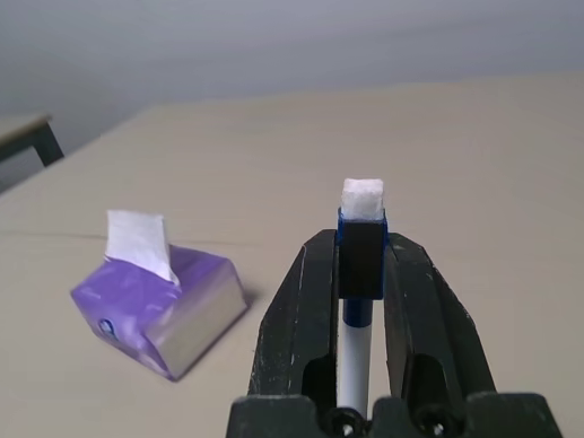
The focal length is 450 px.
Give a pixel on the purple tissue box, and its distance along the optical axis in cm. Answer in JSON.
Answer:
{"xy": [158, 309], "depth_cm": 36.1}

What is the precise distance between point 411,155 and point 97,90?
1591 millimetres

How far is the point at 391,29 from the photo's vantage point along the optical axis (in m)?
1.314

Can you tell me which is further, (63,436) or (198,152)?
(198,152)

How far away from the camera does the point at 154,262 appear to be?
0.388 meters

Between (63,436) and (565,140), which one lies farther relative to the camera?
(565,140)

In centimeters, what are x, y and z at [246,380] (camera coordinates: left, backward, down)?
(3.6, -35.8, 12.9)

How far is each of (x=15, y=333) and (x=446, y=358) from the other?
0.517 m

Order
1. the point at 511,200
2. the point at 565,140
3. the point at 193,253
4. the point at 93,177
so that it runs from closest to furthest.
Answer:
the point at 193,253
the point at 511,200
the point at 565,140
the point at 93,177

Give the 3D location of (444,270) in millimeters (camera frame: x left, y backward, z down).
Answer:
(-146, -421, 49)

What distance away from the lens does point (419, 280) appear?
9.5 centimetres

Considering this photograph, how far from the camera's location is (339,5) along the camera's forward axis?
1326 millimetres

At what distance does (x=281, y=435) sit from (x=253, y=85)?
160.3cm

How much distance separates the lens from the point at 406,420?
6.1 centimetres

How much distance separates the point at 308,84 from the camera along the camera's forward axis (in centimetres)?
150.2

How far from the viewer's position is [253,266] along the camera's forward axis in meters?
0.491

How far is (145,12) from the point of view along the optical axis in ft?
5.169

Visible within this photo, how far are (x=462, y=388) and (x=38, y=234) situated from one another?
72.7cm
